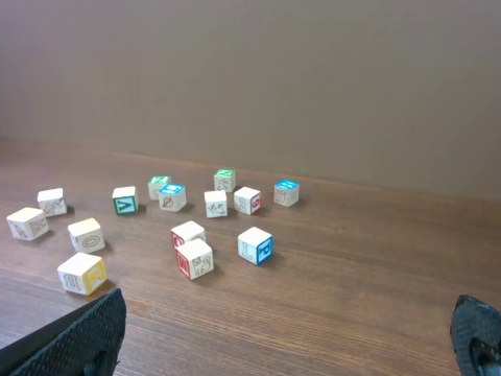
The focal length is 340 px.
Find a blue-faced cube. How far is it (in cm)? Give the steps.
Location: (256, 240)
Edges: (238, 236), (271, 253)
Span in the image = √((271 - 238)² + (253 - 236)²) = 37 px
Real span ≈ 4.5 cm
Depth = focal length · real span / span in the image = 340 · 4.5 / 37 = 41.4 cm
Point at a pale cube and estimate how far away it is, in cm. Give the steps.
Location: (81, 271)
Edges: (65, 287), (101, 260)
Span in the image = √((101 - 65)² + (287 - 260)²) = 45 px
Real span ≈ 4.5 cm
Depth = focal length · real span / span in the image = 340 · 4.5 / 45 = 34.0 cm
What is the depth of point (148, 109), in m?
0.683
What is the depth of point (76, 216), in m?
0.489
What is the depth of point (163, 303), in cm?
34.2
